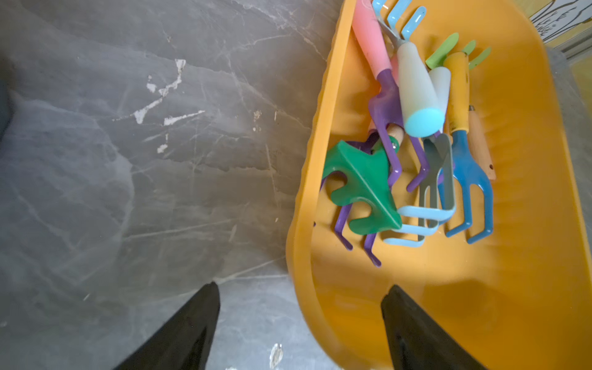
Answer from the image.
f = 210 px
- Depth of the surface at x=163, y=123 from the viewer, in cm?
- roughly 15.1cm
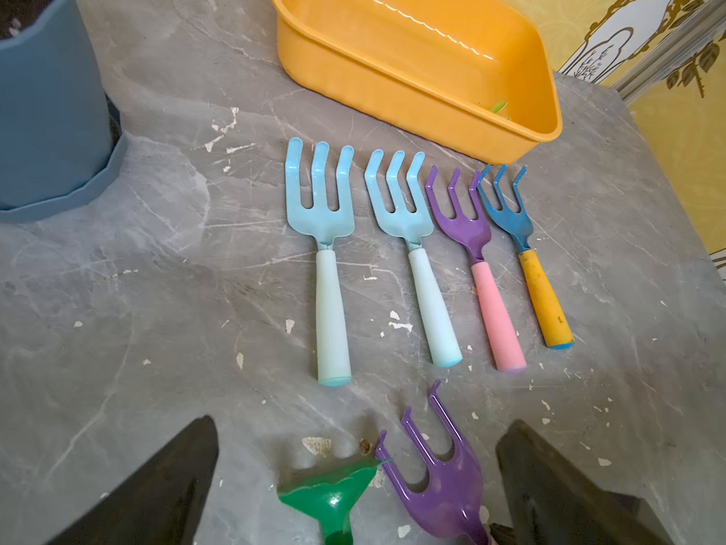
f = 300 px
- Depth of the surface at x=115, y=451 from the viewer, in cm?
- roughly 18.4cm
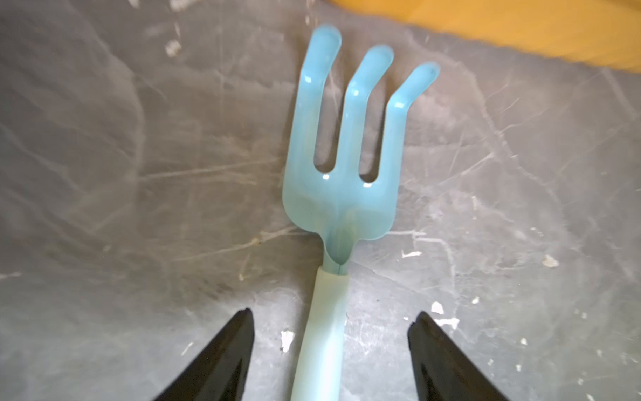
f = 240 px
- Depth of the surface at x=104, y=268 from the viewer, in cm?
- roughly 10.9cm
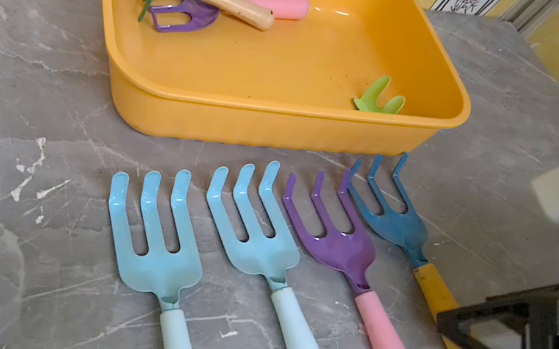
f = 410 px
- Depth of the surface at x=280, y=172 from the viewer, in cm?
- roughly 40.7cm
